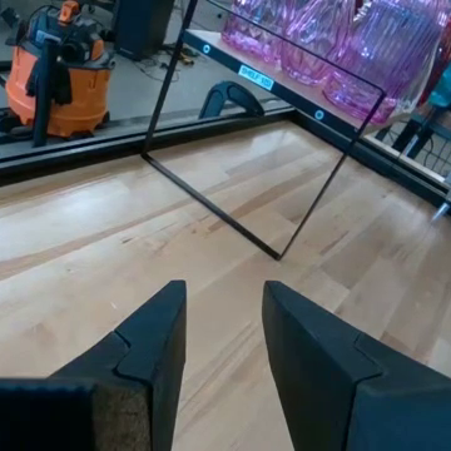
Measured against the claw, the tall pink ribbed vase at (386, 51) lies right.
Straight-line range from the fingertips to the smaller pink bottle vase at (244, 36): 353 mm.
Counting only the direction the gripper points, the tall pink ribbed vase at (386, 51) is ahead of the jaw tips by 262 mm.
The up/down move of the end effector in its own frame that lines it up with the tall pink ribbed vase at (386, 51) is 79 mm up.
